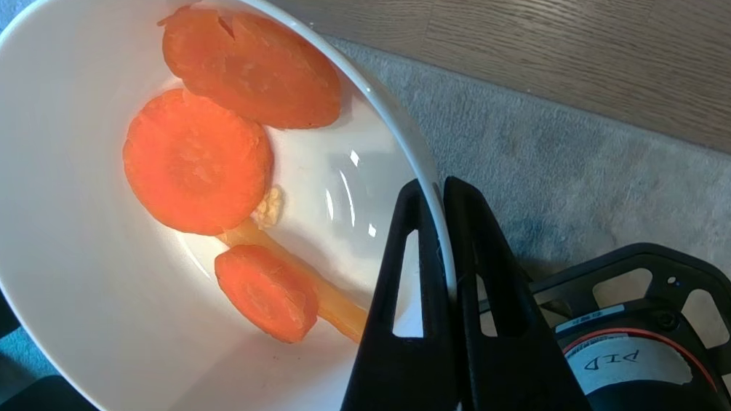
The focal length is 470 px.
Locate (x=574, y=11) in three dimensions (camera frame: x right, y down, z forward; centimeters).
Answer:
(30.0, -27.8, 64.5)

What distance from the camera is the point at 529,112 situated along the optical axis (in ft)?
2.291

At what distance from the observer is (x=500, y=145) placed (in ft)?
2.374

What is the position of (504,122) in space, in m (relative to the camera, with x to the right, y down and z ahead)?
(0.216, -0.129, 0.712)

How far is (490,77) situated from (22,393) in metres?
1.180

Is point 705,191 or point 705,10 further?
point 705,191

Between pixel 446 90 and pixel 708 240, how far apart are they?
0.466 meters

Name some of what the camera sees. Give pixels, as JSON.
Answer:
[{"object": "dish", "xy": [81, 234]}]

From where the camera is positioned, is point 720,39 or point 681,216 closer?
point 720,39

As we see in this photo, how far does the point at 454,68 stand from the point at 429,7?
0.316ft

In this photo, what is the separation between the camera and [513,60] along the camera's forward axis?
27.04 inches

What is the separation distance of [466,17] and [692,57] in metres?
0.324

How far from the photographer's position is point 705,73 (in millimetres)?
619

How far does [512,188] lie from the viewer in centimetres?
73.7

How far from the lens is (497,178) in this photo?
2.423 feet

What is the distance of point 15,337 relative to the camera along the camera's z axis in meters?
1.172

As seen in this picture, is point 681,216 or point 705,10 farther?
point 681,216

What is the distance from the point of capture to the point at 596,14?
638 mm
